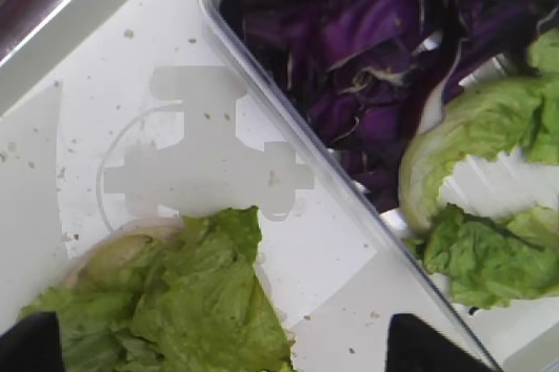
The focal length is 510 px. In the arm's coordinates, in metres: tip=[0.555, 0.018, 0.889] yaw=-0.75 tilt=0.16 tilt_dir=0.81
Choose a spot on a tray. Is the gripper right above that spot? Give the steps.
Tray: at (518, 336)
Going straight down, the gripper lands at: (222, 253)
Offset right in the image ~ 0.141 m
Offset up in the image ~ -0.053 m
Image right, in the arm's axes = (cos(yaw), sin(yaw)) = (cos(-0.75), sin(-0.75)) = (0.732, -0.682)
Image up, in the arm's axes = (-sin(yaw), cos(yaw)) = (0.682, 0.732)
Move = offset right * image right + offset up * image up = 0.141 * (0.732, -0.682) + (-0.053) * (0.682, 0.732) = (0.067, -0.135) m
Goal = tip + move = (0.555, 0.018) + (0.067, -0.135) = (0.622, -0.117) m
Distance to move = sqrt(0.067**2 + (-0.135)**2) = 0.151 m
Lined up (within 0.02 m)? 0.151 >= 0.02, so no
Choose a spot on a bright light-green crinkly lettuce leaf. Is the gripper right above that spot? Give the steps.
Bright light-green crinkly lettuce leaf: at (157, 311)
Going straight down, the gripper lands at: (222, 253)
Offset right in the image ~ -0.024 m
Offset up in the image ~ -0.021 m
Image right, in the arm's axes = (cos(yaw), sin(yaw)) = (cos(-0.75), sin(-0.75)) = (0.732, -0.682)
Image up, in the arm's axes = (-sin(yaw), cos(yaw)) = (0.682, 0.732)
Move = offset right * image right + offset up * image up = -0.024 * (0.732, -0.682) + (-0.021) * (0.682, 0.732) = (-0.032, 0.001) m
Goal = tip + move = (0.555, 0.018) + (-0.032, 0.001) = (0.523, 0.019) m
Distance to move = sqrt((-0.032)**2 + 0.001**2) = 0.032 m
Lined up (within 0.02 m)? 0.032 >= 0.02, so no
